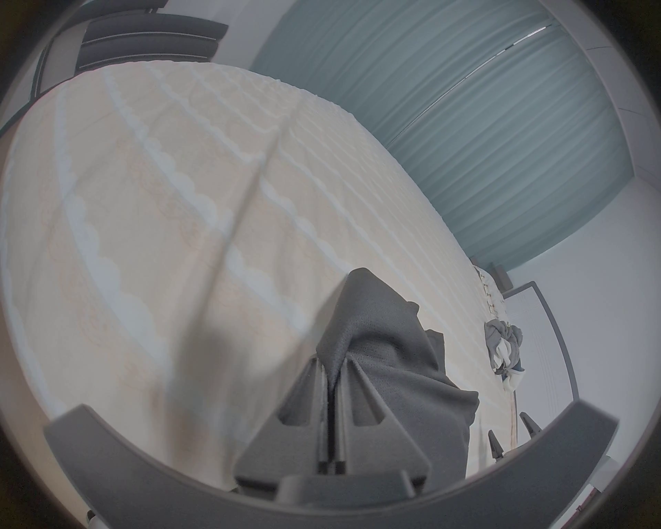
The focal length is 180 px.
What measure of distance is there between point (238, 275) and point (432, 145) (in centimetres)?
161.8

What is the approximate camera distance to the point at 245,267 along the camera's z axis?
0.111m

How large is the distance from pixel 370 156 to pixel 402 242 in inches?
15.24

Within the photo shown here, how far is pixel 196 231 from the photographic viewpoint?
96 millimetres

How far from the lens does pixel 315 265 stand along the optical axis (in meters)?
0.154

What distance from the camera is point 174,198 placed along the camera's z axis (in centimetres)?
9.2

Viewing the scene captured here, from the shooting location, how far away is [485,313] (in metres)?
0.710

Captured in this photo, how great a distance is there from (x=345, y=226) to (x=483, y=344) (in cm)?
63.5

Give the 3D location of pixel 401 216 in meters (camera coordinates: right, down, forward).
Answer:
(0.169, -0.113, 0.394)

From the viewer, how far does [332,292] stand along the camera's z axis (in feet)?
0.499

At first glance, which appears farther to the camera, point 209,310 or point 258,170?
point 258,170

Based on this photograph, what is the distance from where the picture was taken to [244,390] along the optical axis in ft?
0.249

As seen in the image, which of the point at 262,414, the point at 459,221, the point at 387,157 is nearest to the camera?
the point at 262,414

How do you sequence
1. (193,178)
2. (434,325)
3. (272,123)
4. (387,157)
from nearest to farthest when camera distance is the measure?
1. (193,178)
2. (272,123)
3. (434,325)
4. (387,157)

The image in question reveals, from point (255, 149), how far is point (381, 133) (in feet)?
4.835

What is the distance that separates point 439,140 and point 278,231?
1.580 m

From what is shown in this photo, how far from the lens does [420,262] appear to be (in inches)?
13.04

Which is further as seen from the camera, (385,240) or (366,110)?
(366,110)

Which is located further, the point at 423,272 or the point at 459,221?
the point at 459,221

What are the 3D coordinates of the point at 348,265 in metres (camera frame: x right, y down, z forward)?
(0.019, 0.001, 0.183)

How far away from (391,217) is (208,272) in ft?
1.089

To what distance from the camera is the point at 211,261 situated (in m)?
0.095

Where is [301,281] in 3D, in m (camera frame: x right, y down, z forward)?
(-0.022, 0.013, 0.136)
